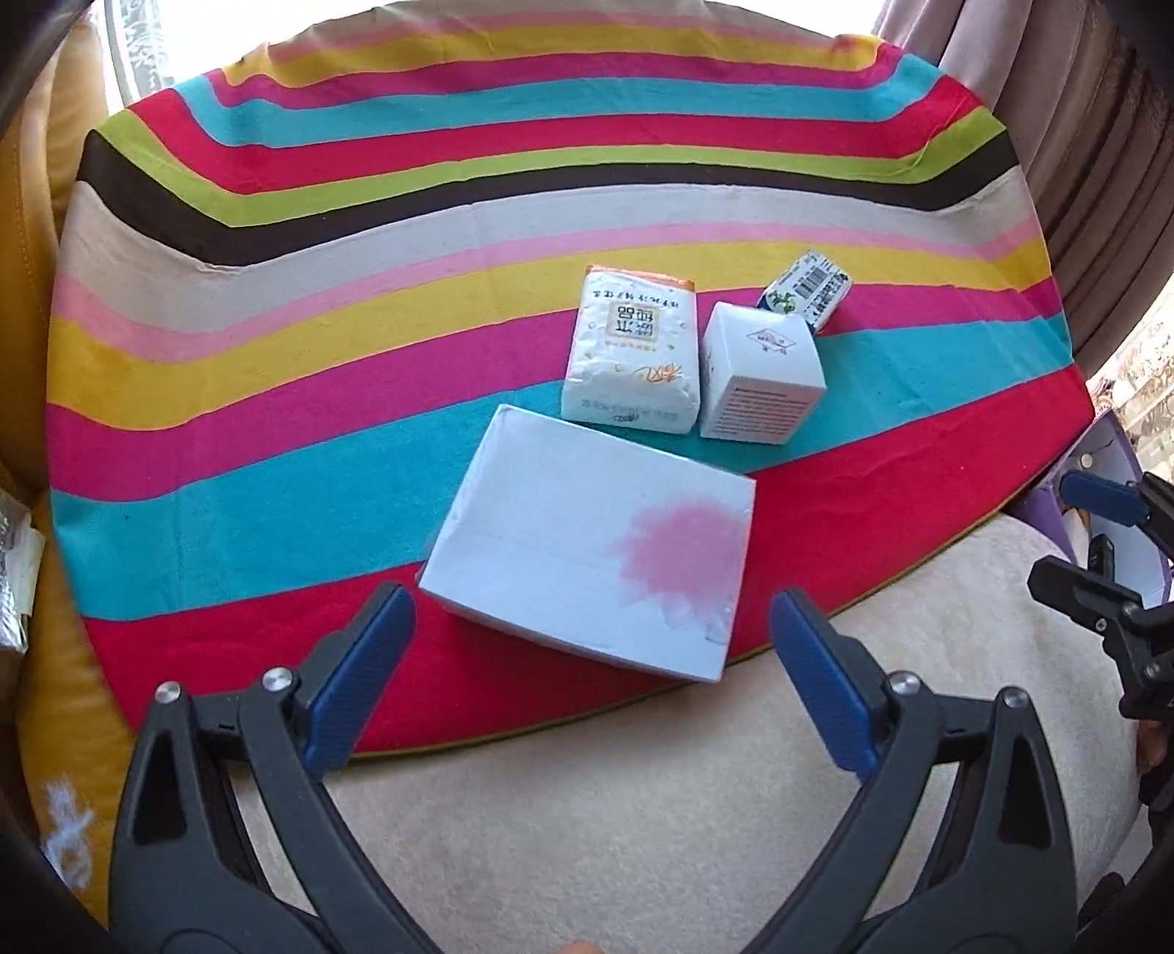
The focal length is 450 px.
Hey, how wide's the white tissue pack @ <633, 349>?
[A] 0.141 metres [B] 0.083 metres [C] 0.240 metres [D] 0.049 metres
[D]
Which is closer: the white tissue pack @ <633, 349>, the striped cloth?
[A] the striped cloth [B] the white tissue pack
[B]
